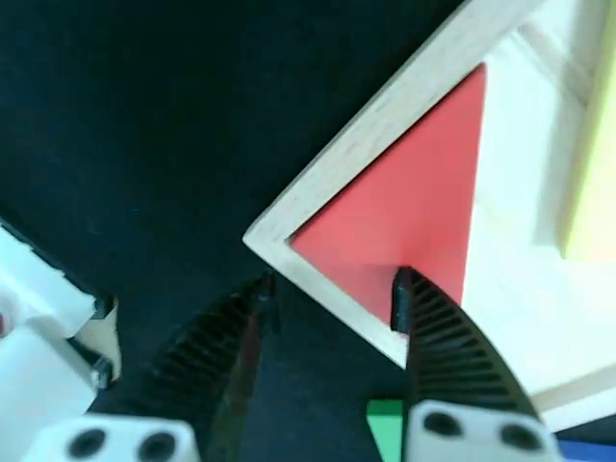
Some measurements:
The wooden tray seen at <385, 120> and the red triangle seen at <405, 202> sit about 2.4 centimetres from each other.
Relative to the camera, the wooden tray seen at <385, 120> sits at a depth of 10.5 centimetres.
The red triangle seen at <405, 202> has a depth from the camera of 11.8 centimetres.
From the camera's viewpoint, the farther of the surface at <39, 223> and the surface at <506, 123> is the surface at <39, 223>.
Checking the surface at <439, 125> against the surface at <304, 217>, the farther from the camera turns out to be the surface at <304, 217>.
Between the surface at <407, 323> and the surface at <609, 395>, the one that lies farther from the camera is the surface at <609, 395>.
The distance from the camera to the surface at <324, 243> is 13.0 centimetres.
